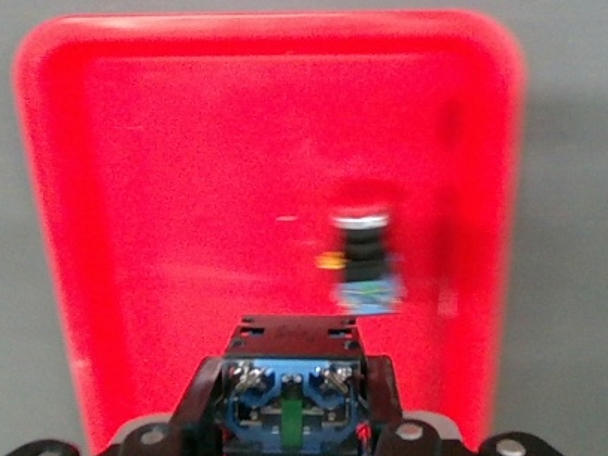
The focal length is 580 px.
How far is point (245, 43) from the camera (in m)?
0.31
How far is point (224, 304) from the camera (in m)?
0.38
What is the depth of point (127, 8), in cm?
31.7
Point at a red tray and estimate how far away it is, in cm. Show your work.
Position in the image: (198, 145)
Edges: (44, 235), (508, 227)
Size in pixels = sqrt((508 - 44)**2 + (235 - 227)**2) = 464 px
Physical size ~ 27.1 cm
Depth = focal length * physical size / size in pixels = 580 * 27.1 / 464 = 33.9 cm
